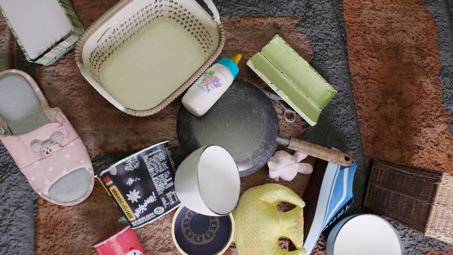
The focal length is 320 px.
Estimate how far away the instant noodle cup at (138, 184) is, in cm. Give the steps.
Opposite edges: (97, 177), (169, 141)
Real span: about 13.8 cm
Span in pixels = sqrt((169 - 97)^2 + (177 - 141)^2) = 80 px
Depth = focal length * real span / span in pixels = 320 * 13.8 / 80 = 55.2 cm
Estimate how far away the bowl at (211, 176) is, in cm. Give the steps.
Opposite edges: (209, 145), (209, 216)
Real span: about 11.7 cm
Span in pixels = 216 - 145 = 71 px
Depth = focal length * real span / span in pixels = 320 * 11.7 / 71 = 52.7 cm
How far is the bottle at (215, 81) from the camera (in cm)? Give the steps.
Opposite edges: (240, 53), (188, 110)
Real span: about 14.0 cm
Span in pixels = sqrt((240 - 188)^2 + (110 - 53)^2) = 77 px
Depth = focal length * real span / span in pixels = 320 * 14.0 / 77 = 58.2 cm
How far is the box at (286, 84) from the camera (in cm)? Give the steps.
Opposite edges: (261, 48), (323, 108)
Real span: about 18.2 cm
Span in pixels = sqrt((323 - 261)^2 + (108 - 48)^2) = 86 px
Depth = focal length * real span / span in pixels = 320 * 18.2 / 86 = 67.7 cm
